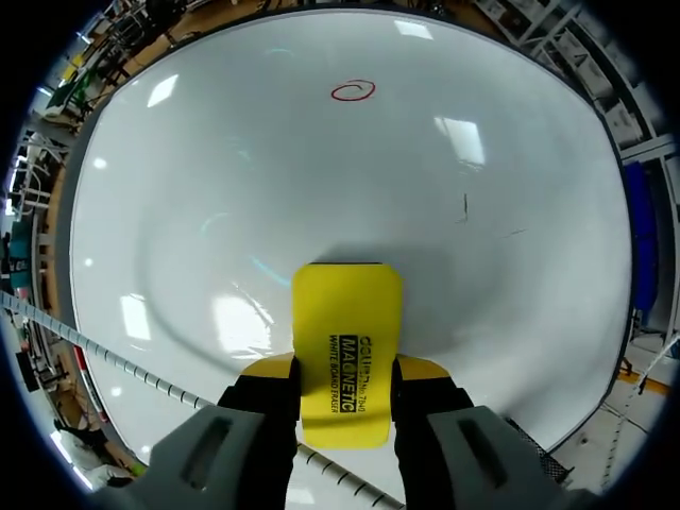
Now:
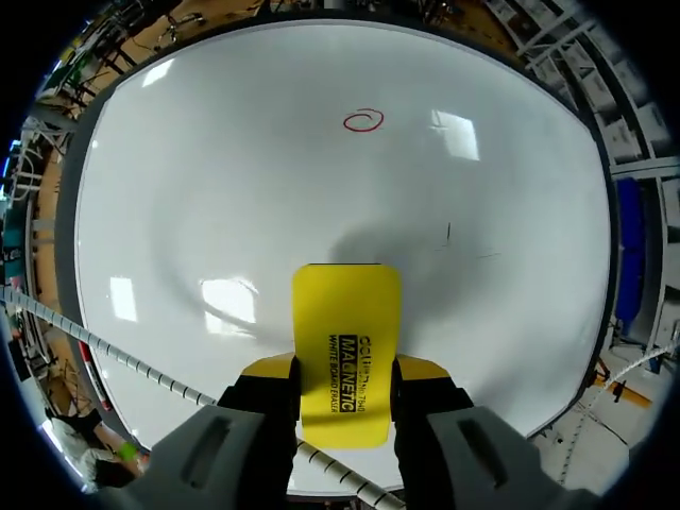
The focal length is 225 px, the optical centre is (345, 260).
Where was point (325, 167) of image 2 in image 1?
[313, 137]
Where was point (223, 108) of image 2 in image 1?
[208, 96]
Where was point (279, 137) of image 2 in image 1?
[263, 114]
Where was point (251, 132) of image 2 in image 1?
[234, 113]
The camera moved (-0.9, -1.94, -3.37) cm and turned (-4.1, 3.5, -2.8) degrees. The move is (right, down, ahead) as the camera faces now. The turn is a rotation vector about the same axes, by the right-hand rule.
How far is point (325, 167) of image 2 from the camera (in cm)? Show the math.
In image 1: (313, 137)
Lens distortion: too large to triangulate
Depth by eye ≈ 15.0 cm
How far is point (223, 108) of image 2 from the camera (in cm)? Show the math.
In image 1: (208, 96)
Lens distortion: too large to triangulate
Depth by eye ≈ 13.9 cm
